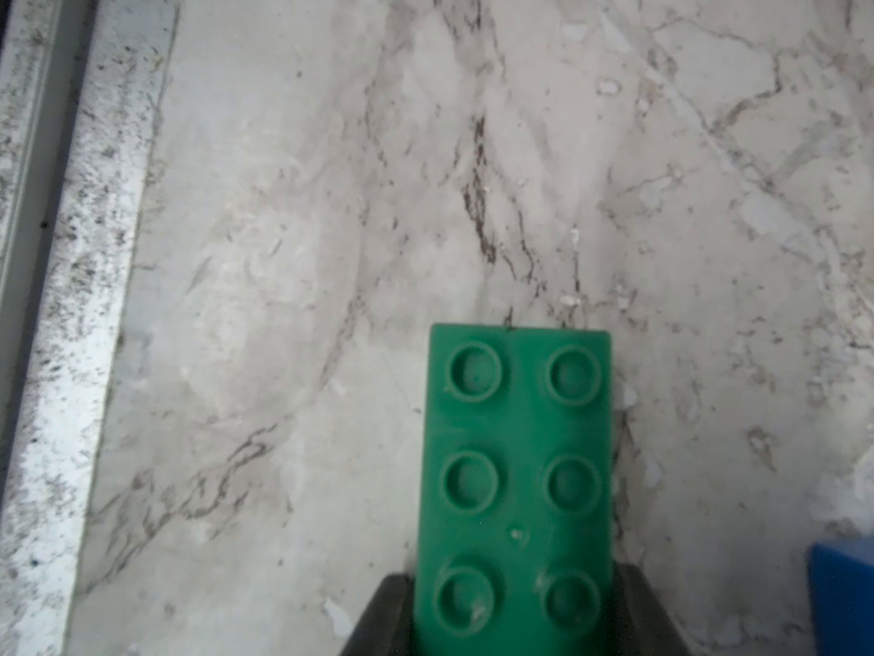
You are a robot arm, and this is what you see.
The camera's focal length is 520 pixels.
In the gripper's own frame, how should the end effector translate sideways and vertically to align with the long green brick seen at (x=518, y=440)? 3 millimeters right and 31 millimeters up
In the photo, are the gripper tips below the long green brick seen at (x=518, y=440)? Yes
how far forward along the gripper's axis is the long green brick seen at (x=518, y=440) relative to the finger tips Approx. 6 millimeters
